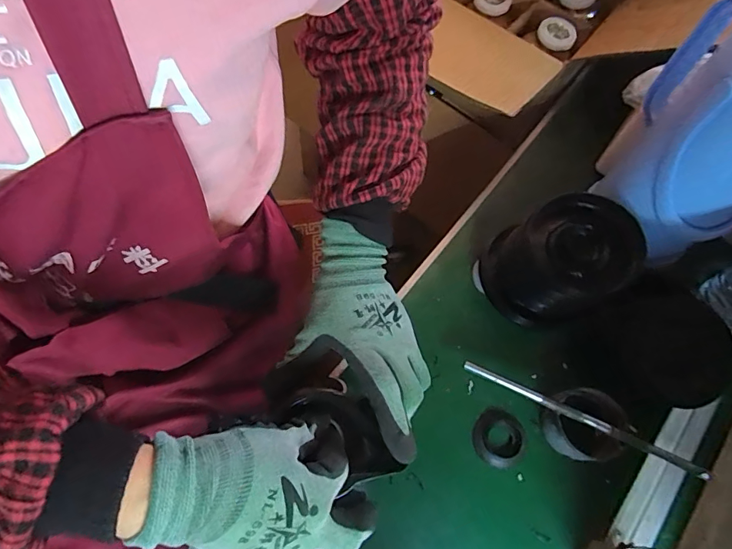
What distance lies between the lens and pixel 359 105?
0.36 m

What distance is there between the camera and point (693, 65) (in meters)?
0.47

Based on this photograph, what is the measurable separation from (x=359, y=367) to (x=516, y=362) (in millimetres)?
280

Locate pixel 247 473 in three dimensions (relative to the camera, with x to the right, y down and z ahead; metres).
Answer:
(-0.067, 0.111, 0.249)

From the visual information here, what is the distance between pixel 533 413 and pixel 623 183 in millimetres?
290

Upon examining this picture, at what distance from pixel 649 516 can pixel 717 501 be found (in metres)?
0.08

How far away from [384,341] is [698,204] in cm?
34.7

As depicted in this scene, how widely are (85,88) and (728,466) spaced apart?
1.925ft

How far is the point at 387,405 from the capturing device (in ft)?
1.05

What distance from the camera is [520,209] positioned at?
0.72 m

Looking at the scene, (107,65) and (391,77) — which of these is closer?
(107,65)

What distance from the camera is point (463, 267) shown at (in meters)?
0.61

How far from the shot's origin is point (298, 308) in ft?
1.75

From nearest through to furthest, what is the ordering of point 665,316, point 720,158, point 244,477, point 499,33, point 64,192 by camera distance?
point 64,192 → point 244,477 → point 720,158 → point 665,316 → point 499,33

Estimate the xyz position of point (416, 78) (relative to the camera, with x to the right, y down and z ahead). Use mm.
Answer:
(41, -164, 374)

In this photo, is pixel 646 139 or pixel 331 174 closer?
pixel 331 174

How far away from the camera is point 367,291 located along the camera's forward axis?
0.38m

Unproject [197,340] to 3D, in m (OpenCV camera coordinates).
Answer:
(-0.162, 0.063, 0.423)

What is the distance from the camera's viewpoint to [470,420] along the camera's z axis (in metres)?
0.52

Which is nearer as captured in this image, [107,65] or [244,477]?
[107,65]

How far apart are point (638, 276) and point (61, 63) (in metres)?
0.53

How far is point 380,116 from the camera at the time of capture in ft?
1.21

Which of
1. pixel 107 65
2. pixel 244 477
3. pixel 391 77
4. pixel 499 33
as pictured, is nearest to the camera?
pixel 107 65
